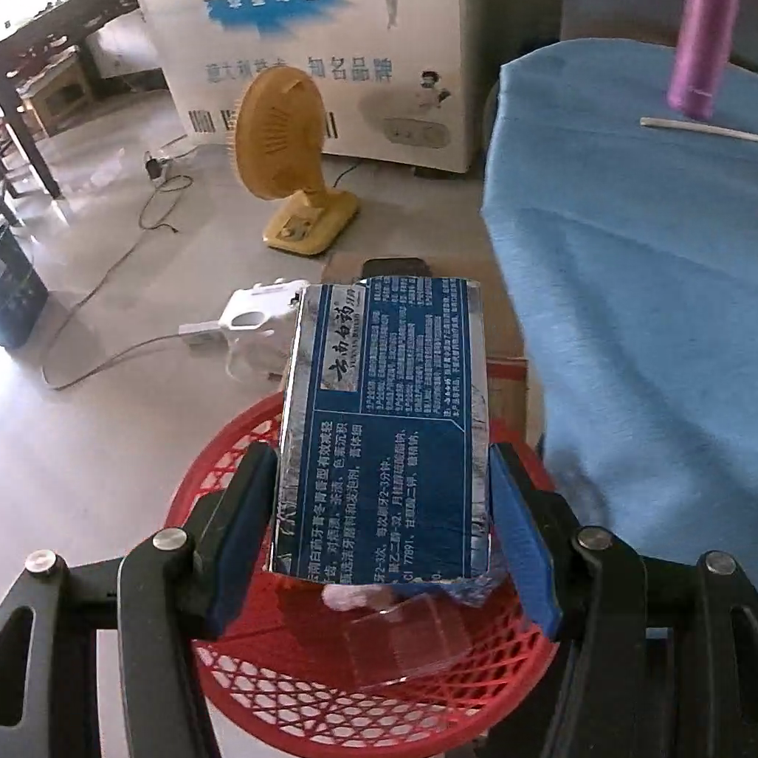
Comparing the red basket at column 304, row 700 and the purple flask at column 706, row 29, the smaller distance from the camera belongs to the red basket.
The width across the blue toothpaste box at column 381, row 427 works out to 5 cm.
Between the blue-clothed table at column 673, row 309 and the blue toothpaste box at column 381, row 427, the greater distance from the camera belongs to the blue-clothed table.
